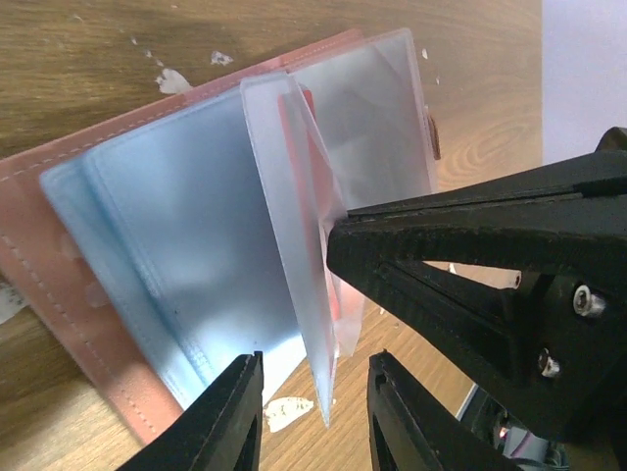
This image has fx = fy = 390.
### depth check: the spot at <190, 127> beyond the spot at <582, 246>?
Yes

### Nearer to camera: the spot at <145, 187>, or the spot at <439, 44>?
That's the spot at <145, 187>.

### The spot at <606, 185>: more than 18 cm from the lens or not?
No

